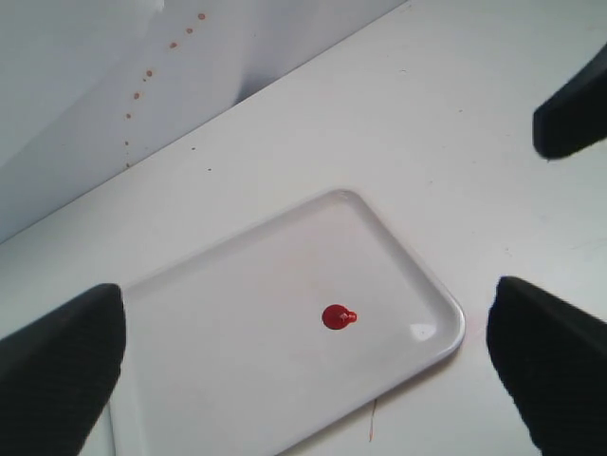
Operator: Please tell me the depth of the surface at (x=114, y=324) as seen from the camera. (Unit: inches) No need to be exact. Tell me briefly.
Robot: The camera is separated from the surface at (x=114, y=324) by 4 inches.
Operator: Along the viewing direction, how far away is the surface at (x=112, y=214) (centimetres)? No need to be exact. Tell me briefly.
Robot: From the lens, the surface at (x=112, y=214) is about 51 centimetres away.
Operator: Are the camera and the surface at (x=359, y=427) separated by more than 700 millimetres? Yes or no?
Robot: no
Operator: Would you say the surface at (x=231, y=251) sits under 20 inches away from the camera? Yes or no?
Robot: yes
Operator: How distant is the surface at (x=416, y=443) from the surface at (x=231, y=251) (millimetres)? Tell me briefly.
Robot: distance from the surface at (x=231, y=251) to the surface at (x=416, y=443) is roughly 222 millimetres
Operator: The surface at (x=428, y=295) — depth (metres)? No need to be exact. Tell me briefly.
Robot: The camera sees the surface at (x=428, y=295) at a depth of 0.36 metres.
